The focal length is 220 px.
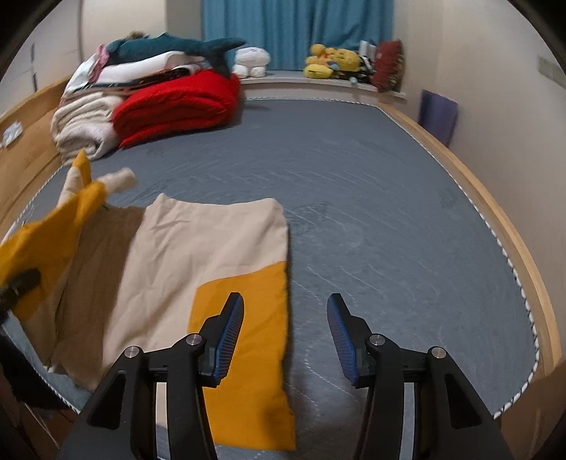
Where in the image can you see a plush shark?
(170, 46)

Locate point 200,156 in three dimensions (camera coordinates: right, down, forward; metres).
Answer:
(-0.281, -0.276, 0.656)

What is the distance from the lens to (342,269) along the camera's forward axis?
1.244 feet

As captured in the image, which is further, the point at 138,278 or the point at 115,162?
the point at 115,162

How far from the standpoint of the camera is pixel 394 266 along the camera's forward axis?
1.255ft

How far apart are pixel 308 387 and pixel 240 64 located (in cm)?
153.8

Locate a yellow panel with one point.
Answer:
(248, 382)

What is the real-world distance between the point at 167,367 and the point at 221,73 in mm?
1126

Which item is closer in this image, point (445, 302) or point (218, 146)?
point (445, 302)

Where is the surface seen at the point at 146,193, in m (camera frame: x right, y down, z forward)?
(-0.402, -0.135, 0.537)

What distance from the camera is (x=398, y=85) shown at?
3.198ft

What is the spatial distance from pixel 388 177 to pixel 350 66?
96.4cm

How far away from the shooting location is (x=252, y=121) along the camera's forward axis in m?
0.867

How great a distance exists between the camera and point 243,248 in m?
0.391

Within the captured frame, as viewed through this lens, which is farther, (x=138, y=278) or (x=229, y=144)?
(x=229, y=144)

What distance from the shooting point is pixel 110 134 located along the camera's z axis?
2.345 feet

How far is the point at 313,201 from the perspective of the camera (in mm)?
500

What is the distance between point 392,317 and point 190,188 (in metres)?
0.554

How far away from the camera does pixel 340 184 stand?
1.804ft

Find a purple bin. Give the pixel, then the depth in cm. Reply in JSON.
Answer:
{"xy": [439, 113], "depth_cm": 81.9}

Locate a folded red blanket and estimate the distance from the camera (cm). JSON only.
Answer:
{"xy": [177, 106], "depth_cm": 68.8}
